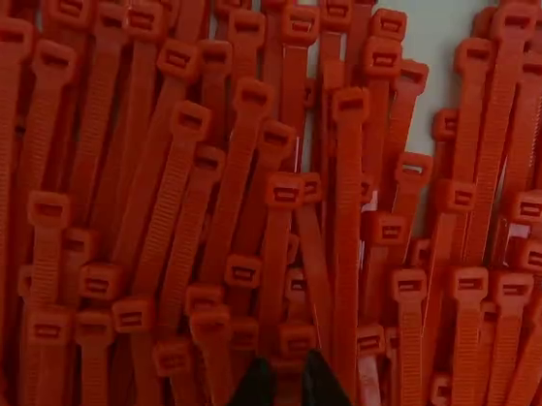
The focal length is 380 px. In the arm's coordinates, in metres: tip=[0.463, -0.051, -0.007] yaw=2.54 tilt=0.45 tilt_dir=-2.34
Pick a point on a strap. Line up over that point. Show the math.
Strap: at (351, 102)
Spot straight below the gripper: (287, 370)
Error right in the picture: about 0.017 m
Error up in the picture: about 0.069 m
Picture right, in the arm's axes = (cos(yaw), sin(yaw)) = (cos(2.54), sin(2.54)) = (-0.824, 0.566)
Picture up, in the arm's axes = (-sin(yaw), cos(yaw)) = (-0.566, -0.824)
Move = error right * picture right + error up * picture up = 0.017 * (-0.824, 0.566) + 0.069 * (-0.566, -0.824) = (-0.053, -0.047) m
New position = tip + move = (0.463, -0.051) + (-0.053, -0.047) = (0.410, -0.098) m
Distance to move = sqrt((-0.053)^2 + (-0.047)^2) = 0.071 m
Lined up before moving (within 0.02 m)? 0.071 >= 0.02, so no
